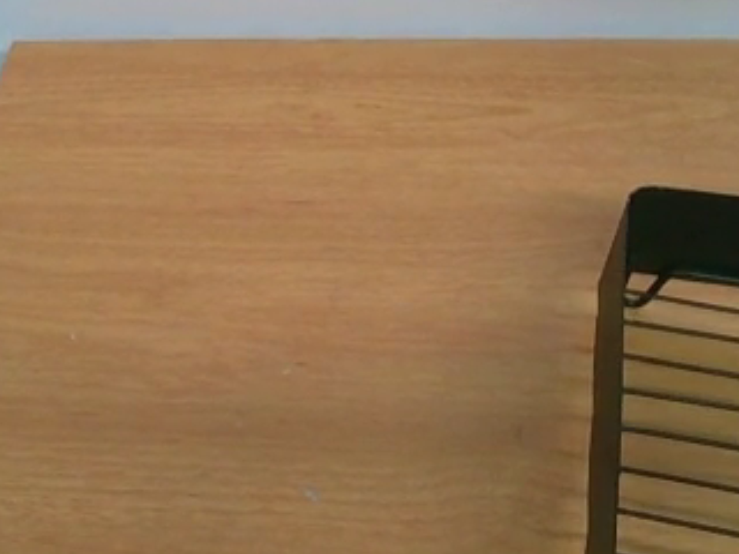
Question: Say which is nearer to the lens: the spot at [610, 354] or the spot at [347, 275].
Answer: the spot at [610, 354]

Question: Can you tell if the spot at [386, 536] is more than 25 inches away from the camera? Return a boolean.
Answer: false

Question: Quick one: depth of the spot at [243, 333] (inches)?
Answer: 16.2 inches

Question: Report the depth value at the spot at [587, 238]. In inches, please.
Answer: 18.1 inches

